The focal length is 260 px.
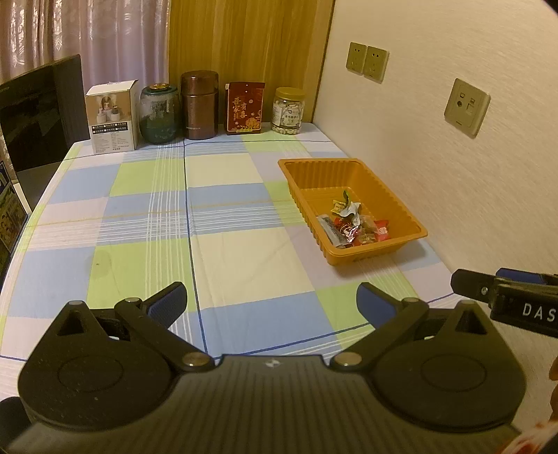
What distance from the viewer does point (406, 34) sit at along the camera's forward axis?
421mm

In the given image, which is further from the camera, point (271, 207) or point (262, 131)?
point (262, 131)

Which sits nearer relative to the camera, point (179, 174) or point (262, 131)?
point (179, 174)

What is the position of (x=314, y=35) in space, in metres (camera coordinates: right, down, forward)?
(0.142, -0.603, 0.689)

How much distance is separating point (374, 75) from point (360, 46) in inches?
4.36

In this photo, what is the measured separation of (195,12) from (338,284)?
778mm

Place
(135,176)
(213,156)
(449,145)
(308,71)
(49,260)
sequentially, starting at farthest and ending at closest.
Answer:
(308,71)
(213,156)
(135,176)
(449,145)
(49,260)

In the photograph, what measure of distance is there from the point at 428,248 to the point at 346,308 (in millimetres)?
258

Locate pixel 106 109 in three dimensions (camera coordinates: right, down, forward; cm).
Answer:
(-43.1, -29.2, 54.0)

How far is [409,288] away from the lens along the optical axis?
40.1 cm

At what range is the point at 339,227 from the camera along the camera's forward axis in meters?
0.473

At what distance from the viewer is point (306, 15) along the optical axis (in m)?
0.634

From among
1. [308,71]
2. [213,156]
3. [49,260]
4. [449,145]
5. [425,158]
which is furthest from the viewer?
[308,71]

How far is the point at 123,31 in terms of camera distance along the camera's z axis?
1025mm

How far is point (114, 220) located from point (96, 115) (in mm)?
335

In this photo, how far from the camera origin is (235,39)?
0.637 metres

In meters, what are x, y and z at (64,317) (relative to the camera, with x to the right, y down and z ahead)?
(-0.074, 0.034, 0.066)

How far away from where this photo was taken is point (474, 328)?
6.7 cm

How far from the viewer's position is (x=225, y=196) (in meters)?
0.537

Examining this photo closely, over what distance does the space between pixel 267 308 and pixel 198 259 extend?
0.450 ft

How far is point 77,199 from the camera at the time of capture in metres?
0.466

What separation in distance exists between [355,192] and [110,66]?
5.064 ft

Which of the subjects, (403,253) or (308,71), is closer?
(403,253)
